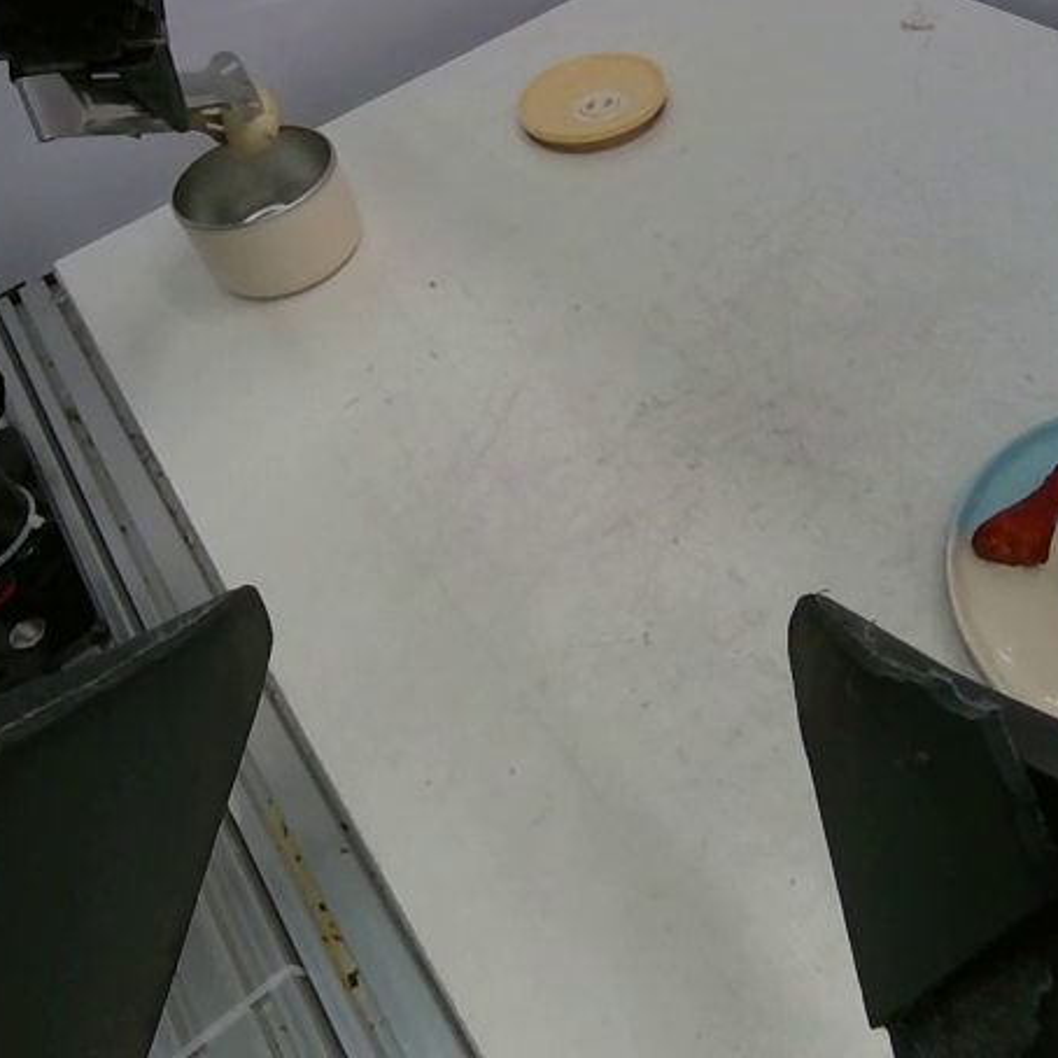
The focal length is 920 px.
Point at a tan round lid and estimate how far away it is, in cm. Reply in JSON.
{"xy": [593, 101], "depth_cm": 69.3}
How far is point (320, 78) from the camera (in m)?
0.79
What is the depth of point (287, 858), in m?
0.40
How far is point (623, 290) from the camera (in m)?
0.58
